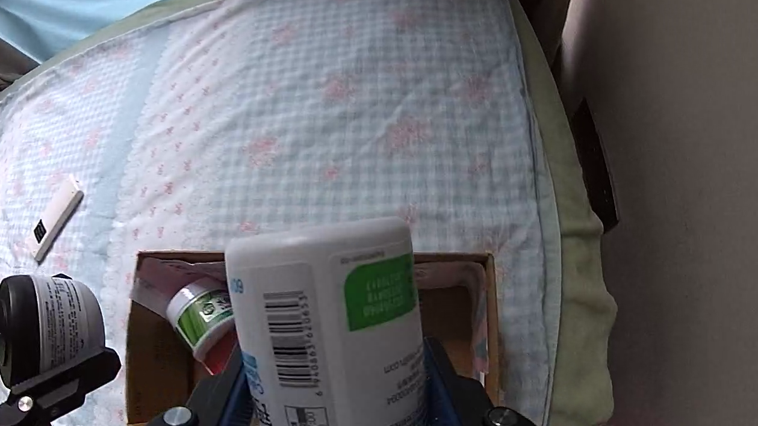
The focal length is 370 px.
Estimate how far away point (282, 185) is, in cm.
41.1
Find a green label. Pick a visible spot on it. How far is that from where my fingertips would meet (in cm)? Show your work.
Where the fingertips would meet: pixel (340, 353), depth ≈ 12.9 cm
Green label: pixel (378, 292), depth ≈ 7.9 cm
Forward = object depth - fingertip depth = 7.9 - 12.9 = -5.0 cm
Right of the fingertips ≈ 0.8 cm
Down from the fingertips ≈ -2.8 cm
Distance = √(forward² + right² + down²) = √((-5.0)² + 0.8² + (-2.8)²) = 5.8 cm
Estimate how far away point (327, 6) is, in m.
0.478
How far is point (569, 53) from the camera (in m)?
0.575
